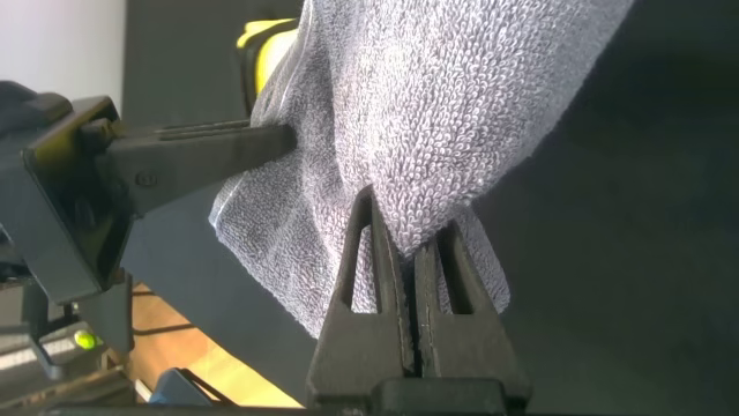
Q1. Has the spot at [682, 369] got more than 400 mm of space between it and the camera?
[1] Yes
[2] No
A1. 2

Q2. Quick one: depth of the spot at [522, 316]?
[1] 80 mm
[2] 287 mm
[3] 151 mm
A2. 2

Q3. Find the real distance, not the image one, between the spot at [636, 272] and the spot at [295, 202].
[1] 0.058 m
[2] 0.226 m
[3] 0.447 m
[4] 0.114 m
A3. 2

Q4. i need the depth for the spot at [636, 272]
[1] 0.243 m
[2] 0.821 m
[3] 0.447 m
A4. 1

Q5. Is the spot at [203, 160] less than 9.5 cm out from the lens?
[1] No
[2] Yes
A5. 1

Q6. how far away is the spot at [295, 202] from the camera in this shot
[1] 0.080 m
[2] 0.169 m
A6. 2

